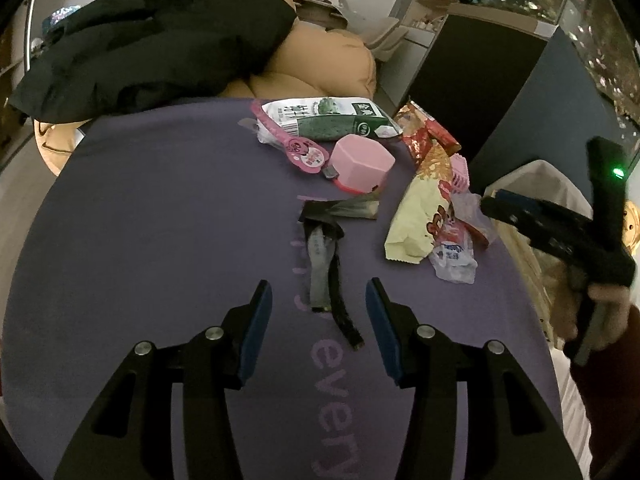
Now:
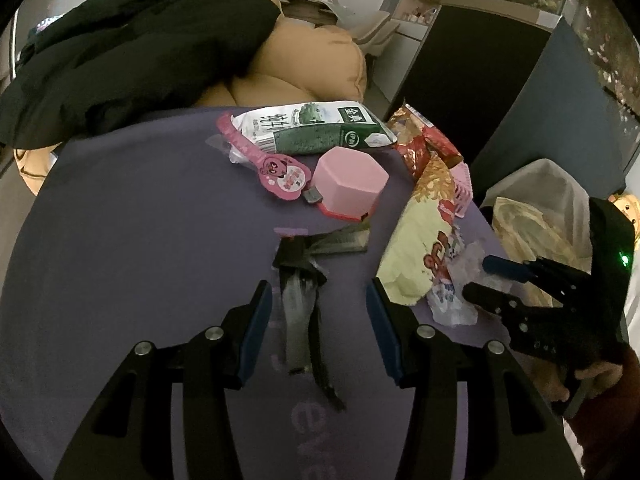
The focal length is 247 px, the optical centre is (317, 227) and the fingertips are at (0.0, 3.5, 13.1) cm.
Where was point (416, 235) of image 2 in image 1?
[420, 206]
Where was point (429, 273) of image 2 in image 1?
[431, 237]
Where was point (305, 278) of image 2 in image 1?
[325, 234]
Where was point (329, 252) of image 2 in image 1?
[345, 215]
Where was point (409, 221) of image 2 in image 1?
[414, 194]
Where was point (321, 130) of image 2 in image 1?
[337, 120]
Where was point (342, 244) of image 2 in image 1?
[356, 210]
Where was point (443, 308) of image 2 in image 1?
[443, 263]
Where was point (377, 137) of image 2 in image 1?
[385, 129]
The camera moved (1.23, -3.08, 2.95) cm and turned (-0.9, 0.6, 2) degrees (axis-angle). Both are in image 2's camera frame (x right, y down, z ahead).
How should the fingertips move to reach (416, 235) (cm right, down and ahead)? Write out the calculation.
Match in image 1: (420, 206)
Lens distortion: too large to triangulate
Depth ≈ 17.3 cm
Right of the camera ≈ 7.4 cm
Down from the camera ≈ 0.6 cm
Offset = (right, down, depth) - fingertips = (7.4, 0.6, 17.3) - (0.0, 3.5, 13.1) = (7.4, -2.9, 4.2) cm
Between the fingers? no
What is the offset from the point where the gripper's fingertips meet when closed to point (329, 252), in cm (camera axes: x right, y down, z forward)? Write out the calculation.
Match in image 1: (345, 215)
Lens distortion: small
With the camera's turn undone = (345, 215) rotated by (0.9, -0.6, -2) degrees = (342, 210)
Parallax in y = 210 - 252 = -42 px
Pixels from centre = 210 - 227 = -17 px
Depth = (focal length * move down - pixels from centre * move ahead) / parallax = (247 * (-3.08) - (-17) * 2.95) / (-42) = (-760.76 - (-50.15)) / (-42) = -710.61 / (-42) = 16.9 cm
Right of the camera = (x - centre x) * depth / focal length = (329 - 317) * 16.9 / 247 = 0.8 cm
Down from the camera = (y - centre y) * depth / focal length = (252 - 227) * 16.9 / 247 = 1.7 cm
Offset = (right, down, depth) - fingertips = (0.8, 1.7, 16.9) - (0.0, 3.5, 13.1) = (0.8, -1.8, 3.8) cm
Between the fingers? no
